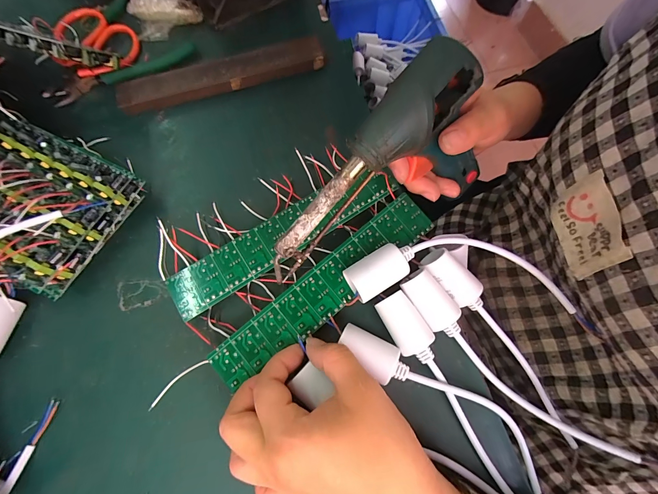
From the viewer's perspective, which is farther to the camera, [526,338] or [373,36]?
[373,36]

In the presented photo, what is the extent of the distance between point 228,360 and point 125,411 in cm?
8.4

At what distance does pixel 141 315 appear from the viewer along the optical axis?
0.822 ft

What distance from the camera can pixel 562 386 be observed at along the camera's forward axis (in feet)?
0.762

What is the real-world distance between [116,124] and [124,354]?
22.3cm

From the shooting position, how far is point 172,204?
28.4 centimetres

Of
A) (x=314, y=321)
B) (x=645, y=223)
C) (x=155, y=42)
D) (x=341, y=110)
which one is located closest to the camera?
(x=645, y=223)

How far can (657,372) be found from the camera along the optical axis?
6.11 inches

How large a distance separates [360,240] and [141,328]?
7.39 inches

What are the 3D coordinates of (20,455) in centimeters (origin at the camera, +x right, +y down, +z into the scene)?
(-21.5, 14.5, 21.8)

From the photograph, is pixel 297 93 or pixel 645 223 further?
pixel 297 93

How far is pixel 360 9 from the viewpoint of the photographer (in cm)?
83.7

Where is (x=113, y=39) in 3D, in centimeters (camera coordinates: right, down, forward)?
(-23.7, -22.8, 34.4)

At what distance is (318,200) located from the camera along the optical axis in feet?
0.669

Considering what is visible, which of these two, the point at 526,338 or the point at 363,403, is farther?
the point at 526,338

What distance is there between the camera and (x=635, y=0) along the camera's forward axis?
10.43 inches

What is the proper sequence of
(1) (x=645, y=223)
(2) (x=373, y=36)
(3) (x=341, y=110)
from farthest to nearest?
(2) (x=373, y=36) > (3) (x=341, y=110) > (1) (x=645, y=223)

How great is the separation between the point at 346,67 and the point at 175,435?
0.354m

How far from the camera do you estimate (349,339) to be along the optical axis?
218 mm

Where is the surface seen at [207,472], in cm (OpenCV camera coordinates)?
(-8.7, 16.1, 22.3)

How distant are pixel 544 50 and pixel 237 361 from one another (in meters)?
1.851

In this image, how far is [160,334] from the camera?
0.247m

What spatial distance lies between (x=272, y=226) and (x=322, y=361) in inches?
4.55
